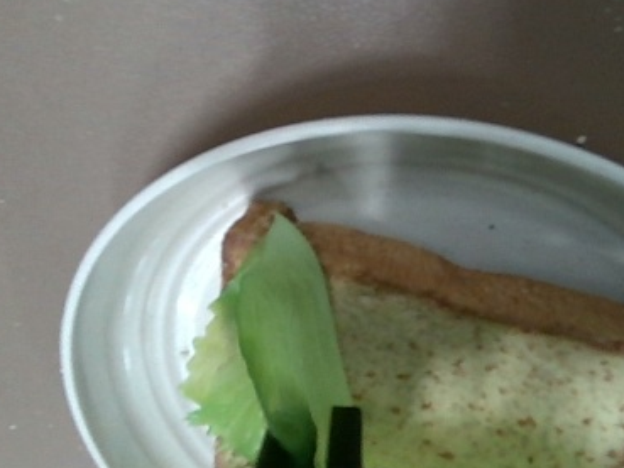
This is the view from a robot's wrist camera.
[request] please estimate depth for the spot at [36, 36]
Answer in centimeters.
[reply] 16.7 cm.
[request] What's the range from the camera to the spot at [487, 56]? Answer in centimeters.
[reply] 13.8 cm.
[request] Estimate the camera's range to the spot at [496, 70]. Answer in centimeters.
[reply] 13.9 cm.
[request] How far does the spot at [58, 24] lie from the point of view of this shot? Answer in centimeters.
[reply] 16.4 cm.
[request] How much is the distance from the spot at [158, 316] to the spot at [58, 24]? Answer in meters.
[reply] 0.080 m.
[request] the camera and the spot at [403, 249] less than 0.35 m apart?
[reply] Yes.
